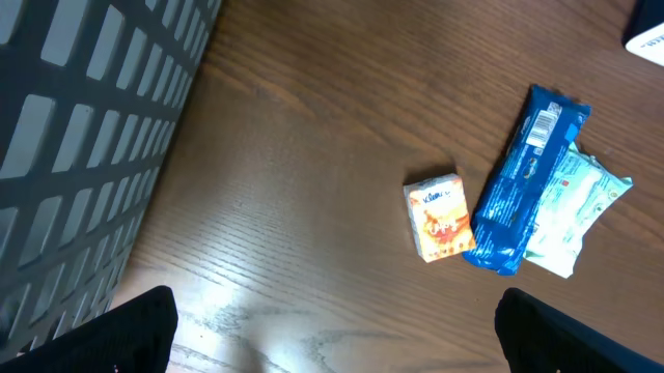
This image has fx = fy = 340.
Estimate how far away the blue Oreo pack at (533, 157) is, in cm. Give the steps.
Physical span ≈ 18.4 cm
Edge pixels: (483, 267), (562, 96)
Apparent span = √((562 - 483)² + (267 - 96)²) = 188 px
Depth = focal length × physical span / apparent span = 340 × 18.4 / 188 = 33.3 cm
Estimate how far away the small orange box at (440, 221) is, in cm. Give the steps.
Physical span ≈ 7.5 cm
Edge pixels: (431, 179), (448, 255)
Apparent span = √((448 - 431)² + (255 - 179)²) = 78 px
Depth = focal length × physical span / apparent span = 340 × 7.5 / 78 = 32.7 cm
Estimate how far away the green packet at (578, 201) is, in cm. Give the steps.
Physical span ≈ 11.6 cm
Edge pixels: (539, 266), (600, 166)
Apparent span = √((600 - 539)² + (266 - 166)²) = 117 px
Depth = focal length × physical span / apparent span = 340 × 11.6 / 117 = 33.7 cm
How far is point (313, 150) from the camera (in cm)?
32.1
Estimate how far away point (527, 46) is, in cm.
33.9
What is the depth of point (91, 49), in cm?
12.3
